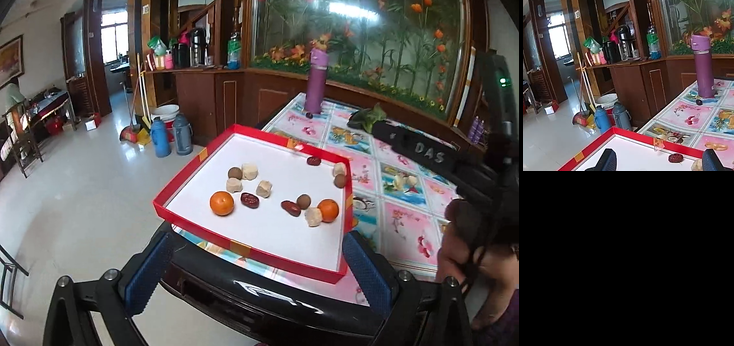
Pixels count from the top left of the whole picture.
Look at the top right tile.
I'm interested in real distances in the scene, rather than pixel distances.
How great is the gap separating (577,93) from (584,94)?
1311 mm

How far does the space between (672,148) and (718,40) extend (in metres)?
1.23

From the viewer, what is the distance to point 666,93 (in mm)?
1674

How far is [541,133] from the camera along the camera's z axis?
2367mm

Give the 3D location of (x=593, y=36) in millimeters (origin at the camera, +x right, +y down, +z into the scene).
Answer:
(-463, -631, 2152)

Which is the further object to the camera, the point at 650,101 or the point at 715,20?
the point at 650,101

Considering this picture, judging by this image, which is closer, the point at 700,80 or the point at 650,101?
the point at 700,80

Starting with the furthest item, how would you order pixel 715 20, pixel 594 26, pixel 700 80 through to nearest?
1. pixel 594 26
2. pixel 715 20
3. pixel 700 80

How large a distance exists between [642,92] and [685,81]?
42.3 centimetres

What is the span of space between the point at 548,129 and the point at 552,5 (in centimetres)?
401.3

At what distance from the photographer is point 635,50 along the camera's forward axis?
1835 mm

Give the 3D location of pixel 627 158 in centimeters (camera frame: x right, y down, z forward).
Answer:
(-0.5, 15.8, 35.9)

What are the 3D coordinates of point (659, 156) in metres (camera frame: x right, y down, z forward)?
(0.064, 0.149, 0.344)

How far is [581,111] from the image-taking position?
242.5 cm

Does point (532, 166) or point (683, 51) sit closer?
point (683, 51)

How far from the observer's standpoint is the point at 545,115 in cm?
305.8

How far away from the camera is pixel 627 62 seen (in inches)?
67.62

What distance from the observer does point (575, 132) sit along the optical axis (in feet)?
7.09

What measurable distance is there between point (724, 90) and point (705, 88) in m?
0.10

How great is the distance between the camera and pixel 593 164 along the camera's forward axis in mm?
357

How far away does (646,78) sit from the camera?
162.0 centimetres

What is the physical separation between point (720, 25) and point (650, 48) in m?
0.67

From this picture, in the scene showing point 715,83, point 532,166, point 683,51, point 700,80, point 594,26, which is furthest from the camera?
point 594,26
